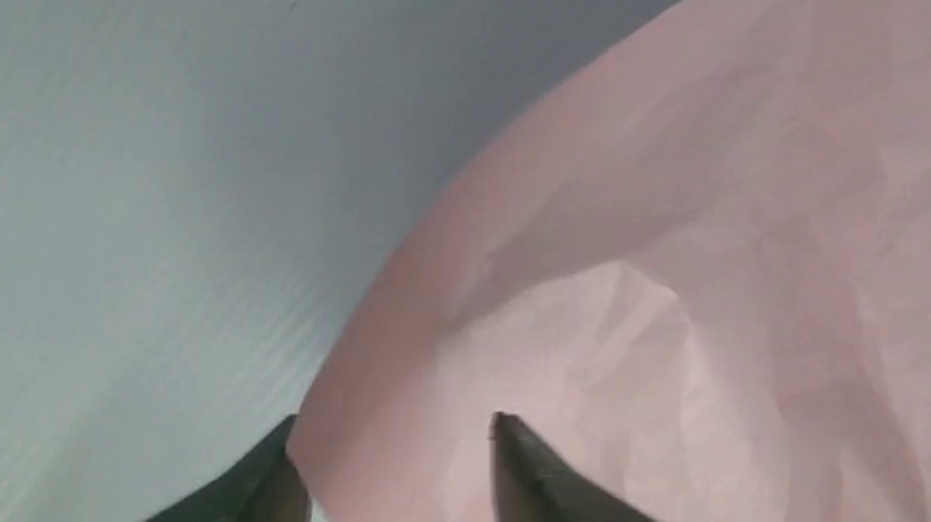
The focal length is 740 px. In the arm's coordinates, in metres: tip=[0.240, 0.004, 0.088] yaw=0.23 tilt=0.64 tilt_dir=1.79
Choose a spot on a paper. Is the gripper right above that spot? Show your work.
Paper: pixel (726, 262)
Where the gripper would land: (402, 354)
Gap right in the picture ≈ 0.091 m
Gap up in the picture ≈ 0.027 m
Picture right, in the arm's axes = (cos(yaw), sin(yaw)) = (cos(0.23), sin(0.23)) = (0.974, 0.228)
Picture up, in the arm's axes = (-sin(yaw), cos(yaw)) = (-0.228, 0.974)
Move = gap right × picture right + gap up × picture up = 0.091 × (0.974, 0.228) + 0.027 × (-0.228, 0.974) = (0.082, 0.047) m
Goal = tip + move = (0.240, 0.004) + (0.082, 0.047) = (0.322, 0.051) m
Distance to move = √(0.082² + 0.047²) = 0.095 m
Lined up (within 0.02 m)? 0.095 ≥ 0.02, so no
